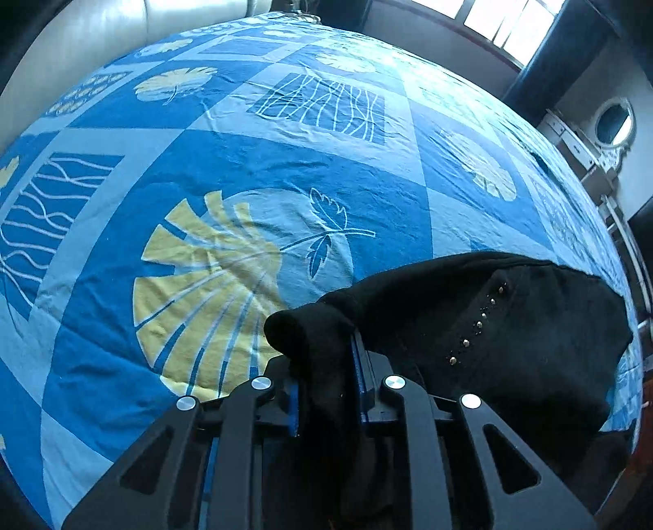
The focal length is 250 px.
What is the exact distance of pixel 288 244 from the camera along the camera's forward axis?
0.467 ft

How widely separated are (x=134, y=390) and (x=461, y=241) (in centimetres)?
23.9

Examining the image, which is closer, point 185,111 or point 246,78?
point 185,111

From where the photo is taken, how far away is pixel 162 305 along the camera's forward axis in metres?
0.108

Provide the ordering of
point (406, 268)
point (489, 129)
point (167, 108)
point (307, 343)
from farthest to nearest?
point (489, 129), point (167, 108), point (406, 268), point (307, 343)

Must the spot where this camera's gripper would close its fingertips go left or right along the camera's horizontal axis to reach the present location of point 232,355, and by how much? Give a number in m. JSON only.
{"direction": "left", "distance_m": 0.045}

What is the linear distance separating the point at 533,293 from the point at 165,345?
267mm

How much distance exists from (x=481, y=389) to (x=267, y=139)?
242 millimetres

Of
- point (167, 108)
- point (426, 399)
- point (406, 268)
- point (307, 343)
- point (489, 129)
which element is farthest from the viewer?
point (489, 129)

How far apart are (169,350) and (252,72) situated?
0.361 meters

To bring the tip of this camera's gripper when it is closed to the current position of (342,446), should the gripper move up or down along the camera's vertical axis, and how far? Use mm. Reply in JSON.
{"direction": "down", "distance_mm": 33}

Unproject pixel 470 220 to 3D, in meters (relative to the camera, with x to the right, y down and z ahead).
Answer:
(0.131, -0.048, 0.200)

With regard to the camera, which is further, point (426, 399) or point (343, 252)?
point (343, 252)

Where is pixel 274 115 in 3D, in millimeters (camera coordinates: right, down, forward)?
(-53, -155, 207)

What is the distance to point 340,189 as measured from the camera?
0.174m

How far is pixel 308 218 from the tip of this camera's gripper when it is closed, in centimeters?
7.4

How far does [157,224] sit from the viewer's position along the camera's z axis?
0.416 feet

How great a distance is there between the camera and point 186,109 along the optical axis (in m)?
0.188

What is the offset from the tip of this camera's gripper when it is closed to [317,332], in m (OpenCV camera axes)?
(-0.004, -0.012, -0.035)

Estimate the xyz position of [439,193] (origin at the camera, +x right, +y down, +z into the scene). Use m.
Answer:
(0.102, -0.073, 0.206)

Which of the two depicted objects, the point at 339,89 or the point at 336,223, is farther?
the point at 339,89

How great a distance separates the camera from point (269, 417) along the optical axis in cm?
6.4

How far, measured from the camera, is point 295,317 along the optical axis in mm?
96

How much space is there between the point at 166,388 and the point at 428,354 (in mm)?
137

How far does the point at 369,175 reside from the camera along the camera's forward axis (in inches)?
7.49

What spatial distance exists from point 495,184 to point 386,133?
0.161m

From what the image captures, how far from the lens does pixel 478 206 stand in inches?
8.53
